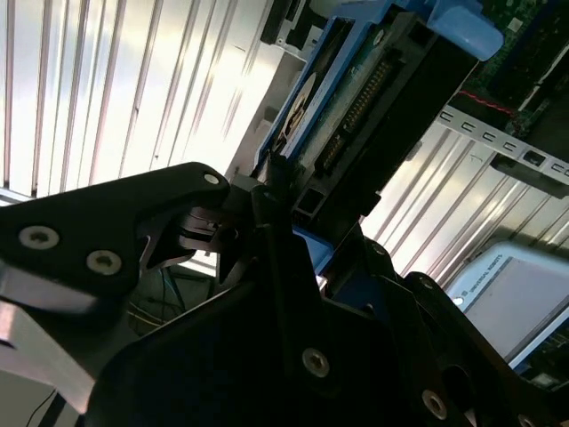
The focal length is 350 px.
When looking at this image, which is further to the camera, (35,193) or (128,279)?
(35,193)

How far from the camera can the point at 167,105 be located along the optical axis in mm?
467

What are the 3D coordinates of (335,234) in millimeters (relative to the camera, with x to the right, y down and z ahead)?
(19, 8, 126)

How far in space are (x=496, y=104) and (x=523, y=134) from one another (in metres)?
0.206

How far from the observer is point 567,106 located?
409 millimetres

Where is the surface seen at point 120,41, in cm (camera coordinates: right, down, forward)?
(-19.9, -20.9, 42.9)

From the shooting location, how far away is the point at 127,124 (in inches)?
18.95

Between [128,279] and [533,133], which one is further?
[533,133]

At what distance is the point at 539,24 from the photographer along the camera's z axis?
384mm

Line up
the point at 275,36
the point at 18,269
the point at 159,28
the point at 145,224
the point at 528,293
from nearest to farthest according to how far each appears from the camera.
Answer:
1. the point at 18,269
2. the point at 145,224
3. the point at 275,36
4. the point at 159,28
5. the point at 528,293

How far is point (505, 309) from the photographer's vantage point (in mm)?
607

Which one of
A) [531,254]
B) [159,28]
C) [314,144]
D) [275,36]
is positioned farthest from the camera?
[531,254]

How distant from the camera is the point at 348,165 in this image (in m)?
0.117

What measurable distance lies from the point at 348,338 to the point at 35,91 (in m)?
0.545

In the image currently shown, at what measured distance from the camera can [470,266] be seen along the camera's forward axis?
21.60 inches

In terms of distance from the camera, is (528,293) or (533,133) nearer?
(533,133)

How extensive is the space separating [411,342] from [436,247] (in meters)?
0.542

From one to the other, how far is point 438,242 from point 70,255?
0.586m

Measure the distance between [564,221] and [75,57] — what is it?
0.742m

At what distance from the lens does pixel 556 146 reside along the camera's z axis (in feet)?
1.309

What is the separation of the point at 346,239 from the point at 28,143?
54.5 centimetres

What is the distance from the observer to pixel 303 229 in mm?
125

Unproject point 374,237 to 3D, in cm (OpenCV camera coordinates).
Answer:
(14.8, 4.2, 56.7)
